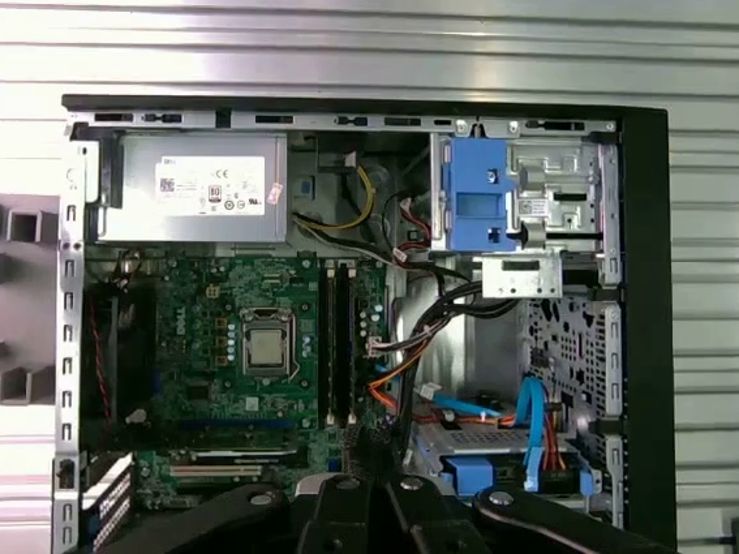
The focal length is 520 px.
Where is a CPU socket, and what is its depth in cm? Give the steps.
Position in the image: (267, 329)
Endpoints: (267, 308), (267, 376)
Span in pixels = 376 - 308 = 68 px
Real span: about 6.5 cm
Depth = focal length * real span / span in pixels = 520 * 6.5 / 68 = 49.7 cm
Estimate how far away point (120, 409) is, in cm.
37.0
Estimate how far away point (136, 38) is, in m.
0.523
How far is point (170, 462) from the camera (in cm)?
49.2
